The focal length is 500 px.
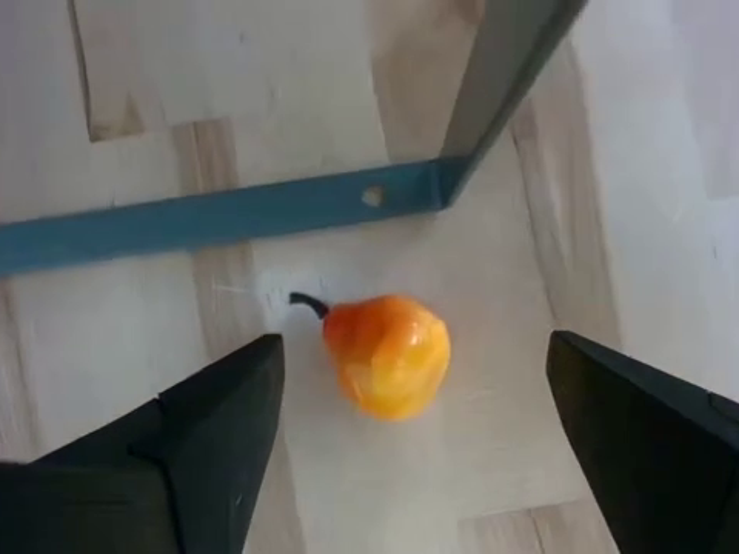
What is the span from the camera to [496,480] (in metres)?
0.143

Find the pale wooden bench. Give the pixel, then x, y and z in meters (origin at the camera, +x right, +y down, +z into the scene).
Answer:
(724, 183), at (0.102, -0.027, 0.140)

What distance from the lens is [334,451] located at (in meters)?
0.146

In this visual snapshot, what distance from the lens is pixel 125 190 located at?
0.151 metres

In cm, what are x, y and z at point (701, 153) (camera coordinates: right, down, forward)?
(9.6, -3.6, 14.1)

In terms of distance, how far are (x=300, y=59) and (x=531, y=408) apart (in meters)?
0.122

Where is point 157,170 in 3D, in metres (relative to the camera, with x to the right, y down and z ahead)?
(-0.063, -0.032, 0.151)

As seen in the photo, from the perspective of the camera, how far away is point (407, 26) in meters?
0.146

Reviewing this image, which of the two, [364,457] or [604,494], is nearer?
[604,494]

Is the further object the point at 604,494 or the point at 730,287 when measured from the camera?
the point at 730,287

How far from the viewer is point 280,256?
0.148 meters

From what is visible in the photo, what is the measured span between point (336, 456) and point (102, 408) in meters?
0.071

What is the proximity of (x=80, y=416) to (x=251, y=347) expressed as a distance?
8.7 cm

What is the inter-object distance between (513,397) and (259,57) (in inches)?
4.91

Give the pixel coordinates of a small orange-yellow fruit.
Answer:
(390, 354)

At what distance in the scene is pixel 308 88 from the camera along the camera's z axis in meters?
0.148

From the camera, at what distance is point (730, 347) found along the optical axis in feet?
0.457

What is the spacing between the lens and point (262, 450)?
0.303ft
